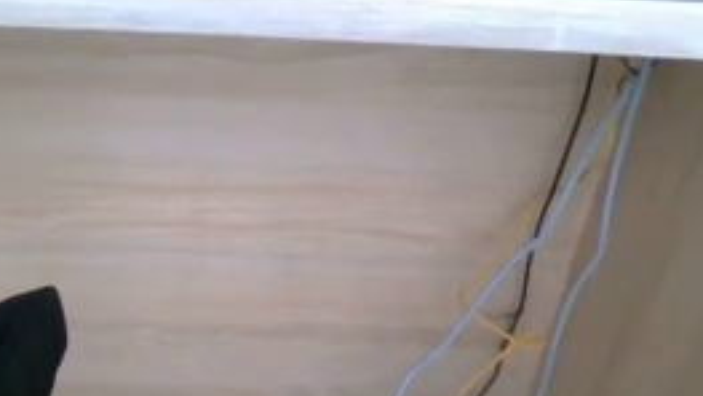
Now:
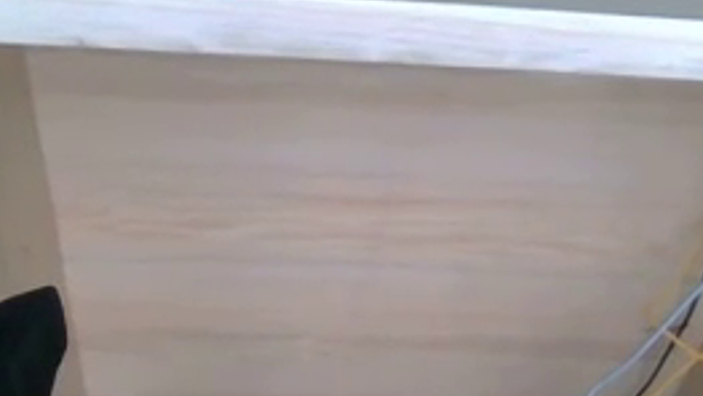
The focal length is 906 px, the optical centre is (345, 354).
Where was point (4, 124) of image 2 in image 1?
out of view
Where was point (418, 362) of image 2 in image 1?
[261, 350]
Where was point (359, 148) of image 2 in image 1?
[155, 134]
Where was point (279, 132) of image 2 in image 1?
[72, 118]
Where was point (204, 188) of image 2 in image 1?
[10, 174]
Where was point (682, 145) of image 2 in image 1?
[480, 129]
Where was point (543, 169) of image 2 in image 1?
[345, 154]
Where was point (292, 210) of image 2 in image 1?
[102, 196]
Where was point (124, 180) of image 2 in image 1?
out of view
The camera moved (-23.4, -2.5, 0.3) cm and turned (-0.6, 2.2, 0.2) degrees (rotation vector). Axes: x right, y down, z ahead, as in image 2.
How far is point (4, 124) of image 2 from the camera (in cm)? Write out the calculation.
In image 1: out of view, so can't triangulate
Depth ≈ 71.8 cm
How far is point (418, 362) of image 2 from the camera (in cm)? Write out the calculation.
In image 1: (261, 350)
Lens distortion: small
With the camera's turn undone = (261, 350) rotated by (0.6, -2.2, -0.2) degrees = (226, 341)
Parallax in x = 226 - 418 = -192 px
Pixels from centre = 226 - 345 = -119 px
Depth = (focal length · move right - pixels from centre · move ahead) / parallax = (906 · (-23.4) - (-119) · 0.3) / (-192) = (-21200.4 - (-35.7)) / (-192) = -21164.7 / (-192) = 110.2 cm
